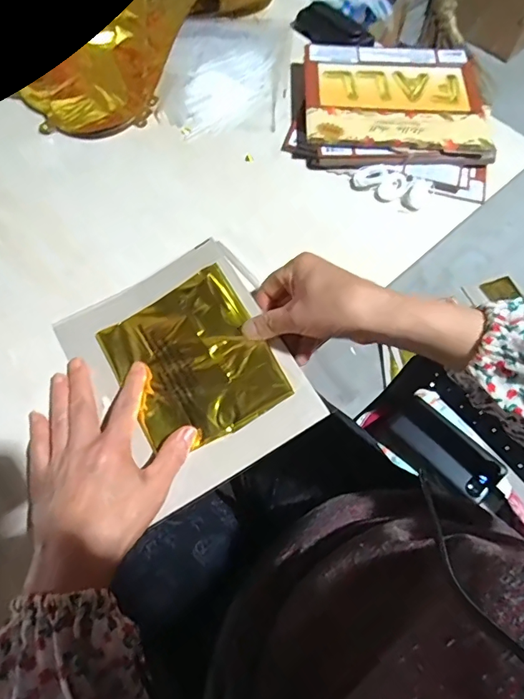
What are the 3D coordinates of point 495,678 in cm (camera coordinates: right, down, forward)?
(11.0, 15.4, 20.7)

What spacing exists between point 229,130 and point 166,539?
48.6 centimetres

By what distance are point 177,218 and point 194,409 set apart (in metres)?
0.206

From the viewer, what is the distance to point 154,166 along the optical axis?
475 mm

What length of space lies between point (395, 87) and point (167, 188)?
28.2 cm

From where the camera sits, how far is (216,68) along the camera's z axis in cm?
50.3

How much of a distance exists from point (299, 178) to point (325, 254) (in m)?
0.100

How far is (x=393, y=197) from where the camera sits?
46.4cm

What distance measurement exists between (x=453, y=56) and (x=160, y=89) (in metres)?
0.345

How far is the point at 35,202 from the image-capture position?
453 millimetres

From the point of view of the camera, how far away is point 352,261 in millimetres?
443

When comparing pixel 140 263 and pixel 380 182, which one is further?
pixel 380 182

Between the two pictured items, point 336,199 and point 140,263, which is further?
point 336,199

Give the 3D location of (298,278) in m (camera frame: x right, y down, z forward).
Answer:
(0.029, -0.057, 0.350)

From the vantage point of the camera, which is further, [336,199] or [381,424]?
[381,424]

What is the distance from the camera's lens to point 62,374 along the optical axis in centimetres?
37.2

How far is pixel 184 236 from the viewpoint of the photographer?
1.439 ft

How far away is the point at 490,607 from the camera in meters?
0.232

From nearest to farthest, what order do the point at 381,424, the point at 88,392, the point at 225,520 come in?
the point at 88,392
the point at 225,520
the point at 381,424

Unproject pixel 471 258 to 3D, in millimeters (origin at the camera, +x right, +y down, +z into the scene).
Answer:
(636, -278, 1342)

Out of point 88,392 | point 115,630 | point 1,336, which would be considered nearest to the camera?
point 115,630

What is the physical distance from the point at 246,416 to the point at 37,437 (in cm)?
16.4

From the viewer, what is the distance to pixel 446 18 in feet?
4.912
